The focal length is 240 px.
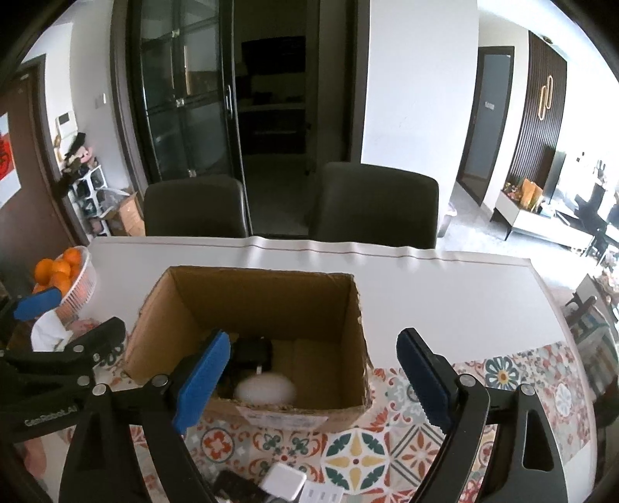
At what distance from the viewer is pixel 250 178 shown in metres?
2.54

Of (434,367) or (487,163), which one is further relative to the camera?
(487,163)

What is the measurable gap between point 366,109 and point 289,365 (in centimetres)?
120.5

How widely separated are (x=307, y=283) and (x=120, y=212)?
177.2cm

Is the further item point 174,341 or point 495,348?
point 495,348

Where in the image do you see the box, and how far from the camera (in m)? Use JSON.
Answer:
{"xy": [263, 298], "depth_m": 0.282}

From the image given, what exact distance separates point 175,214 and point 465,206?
2875 millimetres

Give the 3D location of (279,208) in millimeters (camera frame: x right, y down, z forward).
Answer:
(-296, -514, 2054)

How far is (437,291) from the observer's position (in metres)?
0.45

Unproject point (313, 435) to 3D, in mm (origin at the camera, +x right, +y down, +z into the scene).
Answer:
(1, 225, 261)

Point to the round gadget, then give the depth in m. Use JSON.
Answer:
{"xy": [265, 389], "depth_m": 0.275}

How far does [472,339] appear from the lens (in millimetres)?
358

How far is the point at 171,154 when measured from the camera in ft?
4.32

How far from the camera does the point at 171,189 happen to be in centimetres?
58.1

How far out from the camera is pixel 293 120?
2.65m

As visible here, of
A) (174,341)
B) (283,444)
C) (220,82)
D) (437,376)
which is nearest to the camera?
(437,376)

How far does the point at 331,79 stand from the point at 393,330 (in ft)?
4.50

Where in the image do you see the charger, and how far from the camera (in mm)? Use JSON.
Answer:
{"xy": [252, 352], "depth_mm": 317}

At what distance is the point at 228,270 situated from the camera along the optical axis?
26.2 centimetres

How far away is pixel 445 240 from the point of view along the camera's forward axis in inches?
72.34
